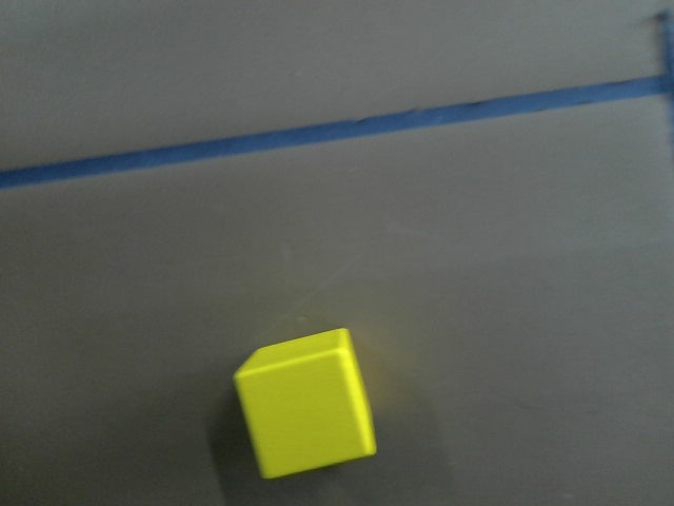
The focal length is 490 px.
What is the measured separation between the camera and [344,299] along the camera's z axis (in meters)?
0.279

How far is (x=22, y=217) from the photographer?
29.0cm

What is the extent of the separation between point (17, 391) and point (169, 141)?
0.173m

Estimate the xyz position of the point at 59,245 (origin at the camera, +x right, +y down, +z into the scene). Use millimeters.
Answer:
(-164, -6, 289)

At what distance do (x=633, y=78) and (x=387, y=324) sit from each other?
7.63 inches

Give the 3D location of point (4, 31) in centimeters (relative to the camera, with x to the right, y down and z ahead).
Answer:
(-20.0, -13.5, 29.2)

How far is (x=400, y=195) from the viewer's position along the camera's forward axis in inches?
10.94

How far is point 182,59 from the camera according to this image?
0.936 ft

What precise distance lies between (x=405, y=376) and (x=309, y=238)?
0.314 ft

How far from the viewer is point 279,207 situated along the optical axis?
28.2cm

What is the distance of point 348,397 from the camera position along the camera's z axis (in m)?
0.231

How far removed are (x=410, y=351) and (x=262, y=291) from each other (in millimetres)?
91

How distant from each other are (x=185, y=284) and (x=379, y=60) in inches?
6.68

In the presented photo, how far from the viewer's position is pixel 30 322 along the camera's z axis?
289mm

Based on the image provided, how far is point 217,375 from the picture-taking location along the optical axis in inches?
11.14

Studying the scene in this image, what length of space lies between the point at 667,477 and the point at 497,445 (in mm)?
95

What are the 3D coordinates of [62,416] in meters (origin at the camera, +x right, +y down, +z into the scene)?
(-0.162, 0.095, 0.288)

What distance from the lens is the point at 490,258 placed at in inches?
10.82
